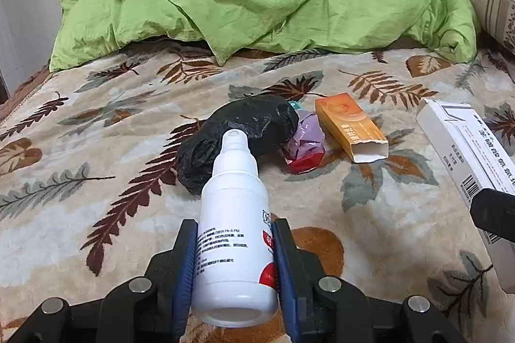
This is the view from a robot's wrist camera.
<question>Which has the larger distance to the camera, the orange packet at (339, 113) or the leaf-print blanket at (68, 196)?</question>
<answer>the orange packet</answer>
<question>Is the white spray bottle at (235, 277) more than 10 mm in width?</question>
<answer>yes</answer>
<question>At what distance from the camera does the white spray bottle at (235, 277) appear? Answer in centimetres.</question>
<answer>8.7 cm</answer>
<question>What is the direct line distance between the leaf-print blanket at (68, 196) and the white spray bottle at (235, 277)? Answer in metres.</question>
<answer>0.256 m</answer>
